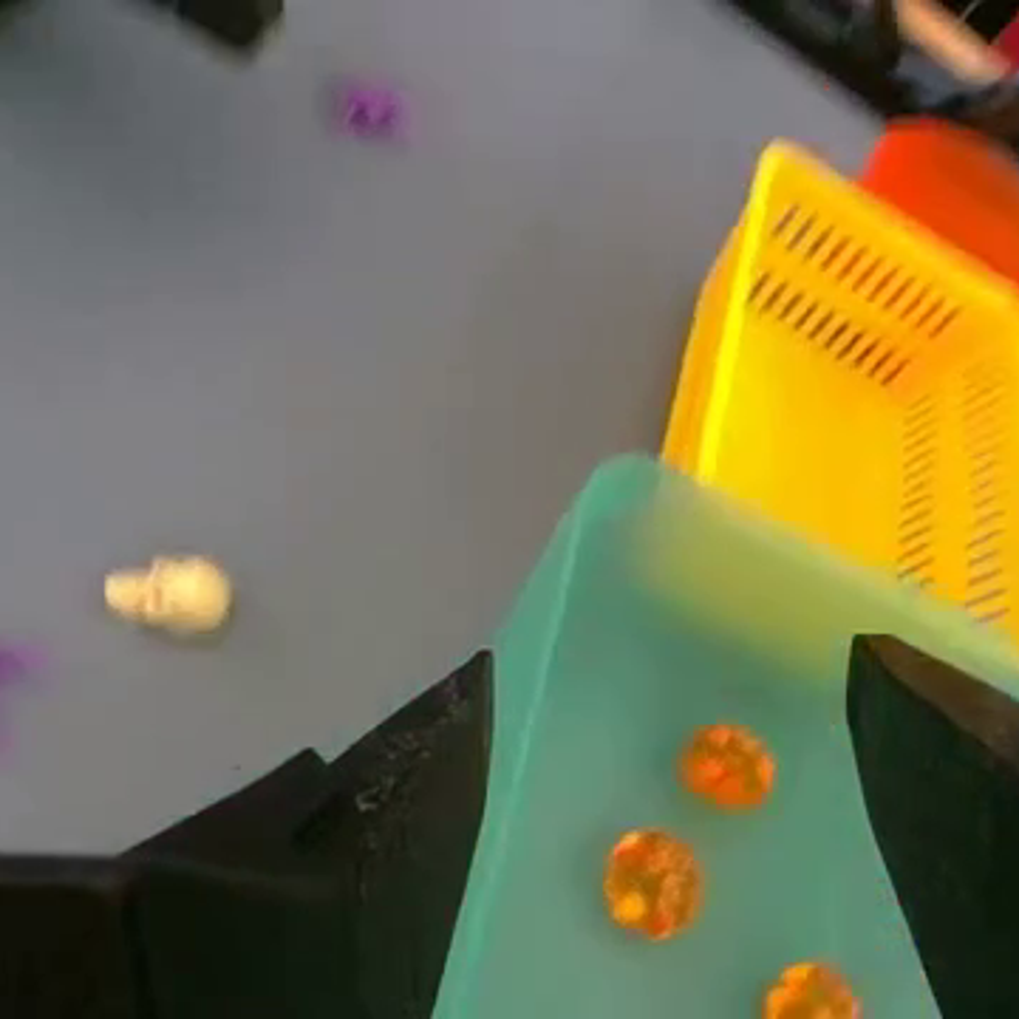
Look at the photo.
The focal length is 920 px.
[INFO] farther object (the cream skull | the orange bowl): the orange bowl
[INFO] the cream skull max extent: 1.0 inches
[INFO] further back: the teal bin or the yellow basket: the yellow basket
